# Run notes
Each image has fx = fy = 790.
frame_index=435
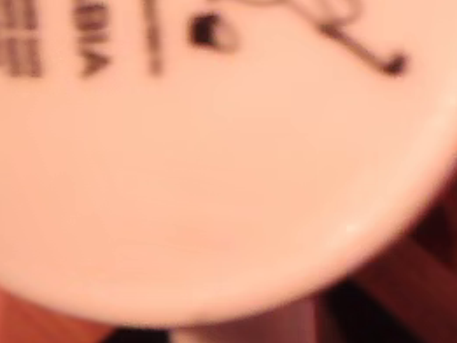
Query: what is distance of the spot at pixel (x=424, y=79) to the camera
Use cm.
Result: 7.7 centimeters
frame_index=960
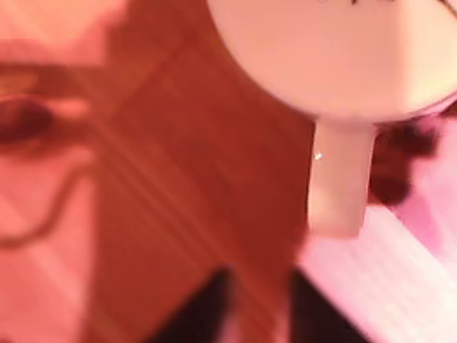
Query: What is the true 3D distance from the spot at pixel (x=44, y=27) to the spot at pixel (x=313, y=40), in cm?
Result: 12.7 centimeters
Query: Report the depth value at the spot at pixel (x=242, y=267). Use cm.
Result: 26.3 centimeters
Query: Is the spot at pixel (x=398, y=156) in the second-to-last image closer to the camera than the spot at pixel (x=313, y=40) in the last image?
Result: yes
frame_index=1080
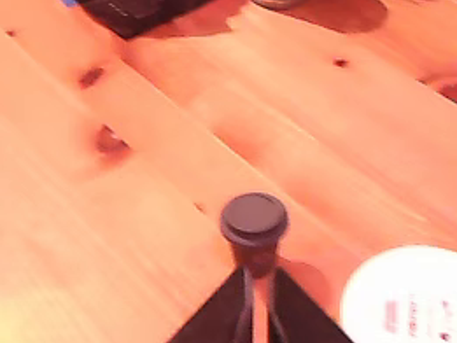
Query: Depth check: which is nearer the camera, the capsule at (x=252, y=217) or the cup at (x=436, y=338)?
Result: the cup
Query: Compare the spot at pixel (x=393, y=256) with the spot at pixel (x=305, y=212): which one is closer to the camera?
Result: the spot at pixel (x=393, y=256)
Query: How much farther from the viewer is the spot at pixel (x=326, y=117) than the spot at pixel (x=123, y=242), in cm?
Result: 6.9 centimeters
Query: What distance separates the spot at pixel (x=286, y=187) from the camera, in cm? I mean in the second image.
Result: 25.7 centimeters
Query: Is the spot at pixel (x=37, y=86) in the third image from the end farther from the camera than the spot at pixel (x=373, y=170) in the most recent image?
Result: no
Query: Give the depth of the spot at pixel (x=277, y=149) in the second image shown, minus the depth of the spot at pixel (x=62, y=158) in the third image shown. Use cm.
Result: -25.1 centimeters
